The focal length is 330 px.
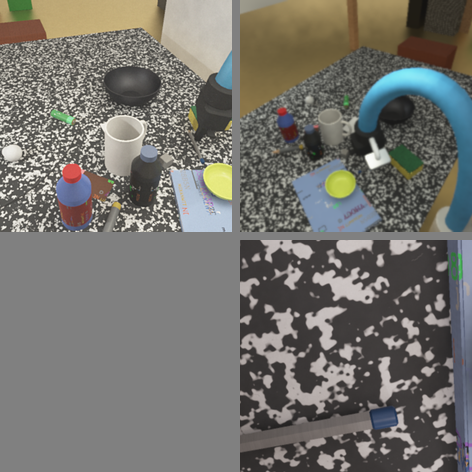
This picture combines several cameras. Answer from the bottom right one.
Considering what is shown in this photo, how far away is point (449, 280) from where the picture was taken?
0.460ft

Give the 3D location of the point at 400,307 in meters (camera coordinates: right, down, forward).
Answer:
(0.018, -0.020, 0.143)

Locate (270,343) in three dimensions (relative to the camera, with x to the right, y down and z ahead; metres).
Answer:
(-0.038, -0.006, 0.144)

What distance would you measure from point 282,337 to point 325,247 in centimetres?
4.1

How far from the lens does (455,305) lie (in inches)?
5.41

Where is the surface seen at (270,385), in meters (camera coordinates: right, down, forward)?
(-0.039, 0.014, 0.151)

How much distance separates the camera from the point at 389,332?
0.146 metres

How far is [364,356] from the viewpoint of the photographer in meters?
0.149

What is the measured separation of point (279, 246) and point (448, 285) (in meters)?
0.069

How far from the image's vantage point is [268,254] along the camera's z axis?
13.3 centimetres

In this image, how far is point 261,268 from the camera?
0.134 meters

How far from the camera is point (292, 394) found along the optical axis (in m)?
0.153

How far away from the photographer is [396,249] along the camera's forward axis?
135 millimetres

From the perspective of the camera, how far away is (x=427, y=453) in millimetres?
166
